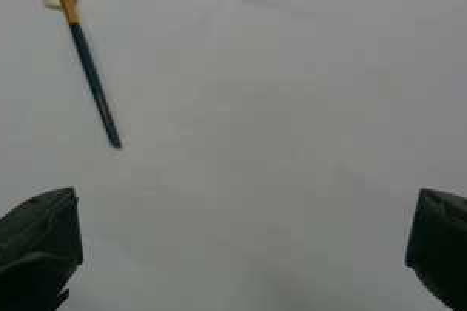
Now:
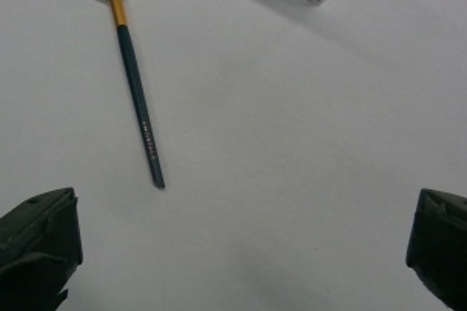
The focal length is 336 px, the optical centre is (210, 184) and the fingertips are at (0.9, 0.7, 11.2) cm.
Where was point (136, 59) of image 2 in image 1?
[89, 48]
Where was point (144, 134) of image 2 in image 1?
[99, 105]
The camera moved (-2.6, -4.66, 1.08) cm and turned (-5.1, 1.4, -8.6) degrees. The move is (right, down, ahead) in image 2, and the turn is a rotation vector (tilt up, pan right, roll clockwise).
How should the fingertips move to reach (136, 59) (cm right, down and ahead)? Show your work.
Match in image 1: (89, 48)
Lens distortion: small
With the camera's turn undone = (89, 48) rotated by (5.1, -1.4, 8.6) degrees = (99, -8)
Disparity in y = -8 − 59 = -67 px
Pixels from centre = -8 − 184 = -192 px
Depth = (focal length × move down − pixels from centre × move ahead) / disparity = (336 × (-4.66) − (-192) × 1.08) / (-67) = (-1565.76 − (-207.36)) / (-67) = -1358.4 / (-67) = 20.3 cm
Right of the camera = (x − centre x) × depth / focal length = (136 − 210) × 20.3 / 336 = -4.5 cm
Down from the camera = (y − centre y) × depth / focal length = (59 − 184) × 20.3 / 336 = -7.6 cm
From the fingertips = (right, down, depth) − fingertips = (-4.5, -7.6, 20.3) − (0.9, 0.7, 11.2) = (-5.4, -8.3, 9.1) cm
Between the fingers? no
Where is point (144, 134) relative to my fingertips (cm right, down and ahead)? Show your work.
Match in image 1: (99, 105)
Lens distortion: small
With the camera's turn undone = (99, 105) rotated by (5.1, -1.4, 8.6) degrees = (102, 55)
Disparity in y = 55 − 134 = -79 px
Pixels from centre = 55 − 184 = -129 px
Depth = (focal length × move down − pixels from centre × move ahead) / disparity = (336 × (-4.66) − (-129) × 1.08) / (-79) = (-1565.76 − (-139.32)) / (-79) = -1426.44 / (-79) = 18.1 cm
Right of the camera = (x − centre x) × depth / focal length = (144 − 210) × 18.1 / 336 = -3.6 cm
Down from the camera = (y − centre y) × depth / focal length = (134 − 184) × 18.1 / 336 = -2.7 cm
From the fingertips = (right, down, depth) − fingertips = (-3.6, -2.7, 18.1) − (0.9, 0.7, 11.2) = (-4.5, -3.4, 6.9) cm
Between the fingers? no
